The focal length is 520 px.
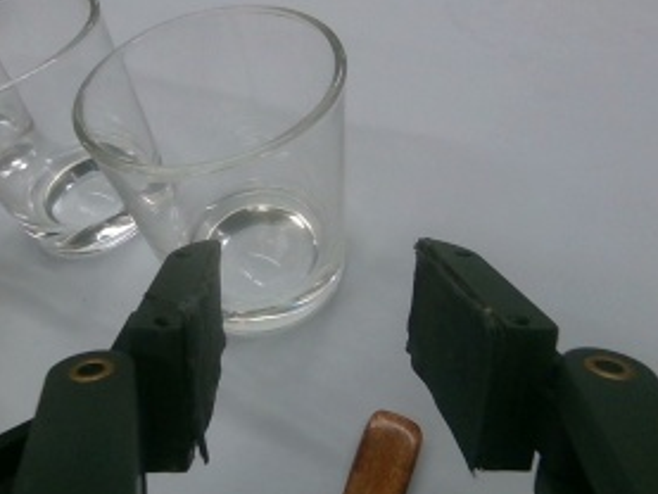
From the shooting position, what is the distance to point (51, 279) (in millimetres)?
204

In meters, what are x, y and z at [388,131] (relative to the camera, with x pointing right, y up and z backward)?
(0.027, 0.053, -0.242)

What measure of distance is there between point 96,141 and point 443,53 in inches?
8.10

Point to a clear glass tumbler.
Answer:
[226,155]

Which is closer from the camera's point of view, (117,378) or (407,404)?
(117,378)

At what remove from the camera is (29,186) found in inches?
6.88

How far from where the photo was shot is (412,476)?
0.494 ft

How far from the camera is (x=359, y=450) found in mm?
152

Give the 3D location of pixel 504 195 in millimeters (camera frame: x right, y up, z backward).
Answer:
(69, 20, -214)

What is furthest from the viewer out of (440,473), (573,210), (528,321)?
(573,210)

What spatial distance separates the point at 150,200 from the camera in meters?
0.125

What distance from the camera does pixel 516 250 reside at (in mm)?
197

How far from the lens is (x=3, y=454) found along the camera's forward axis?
0.062 meters

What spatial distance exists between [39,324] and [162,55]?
4.51 inches

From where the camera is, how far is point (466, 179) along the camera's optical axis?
22.0 centimetres

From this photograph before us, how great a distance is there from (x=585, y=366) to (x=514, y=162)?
6.59 inches

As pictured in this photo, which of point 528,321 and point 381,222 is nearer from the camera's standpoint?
point 528,321

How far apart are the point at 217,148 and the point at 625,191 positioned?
0.513 feet
